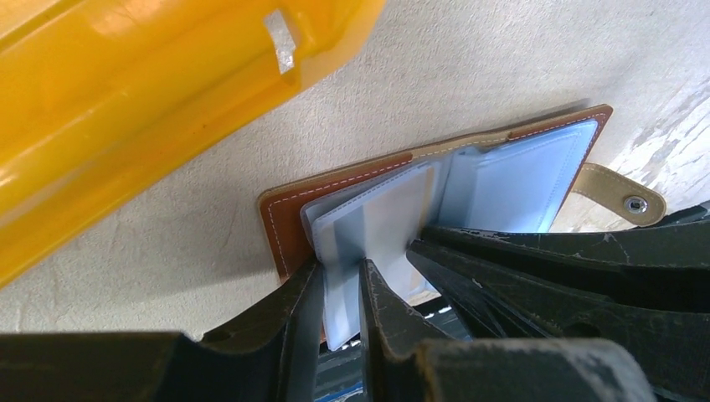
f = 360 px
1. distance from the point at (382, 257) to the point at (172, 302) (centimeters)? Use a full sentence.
The straight-line distance between the point at (382, 257) and the point at (172, 302) is 8.5 cm.
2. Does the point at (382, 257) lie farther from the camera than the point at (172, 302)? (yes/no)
Yes
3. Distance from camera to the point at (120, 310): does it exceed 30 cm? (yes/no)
No
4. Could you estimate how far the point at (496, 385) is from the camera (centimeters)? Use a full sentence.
From the viewpoint of this photo, the point at (496, 385) is 3.0 cm away.
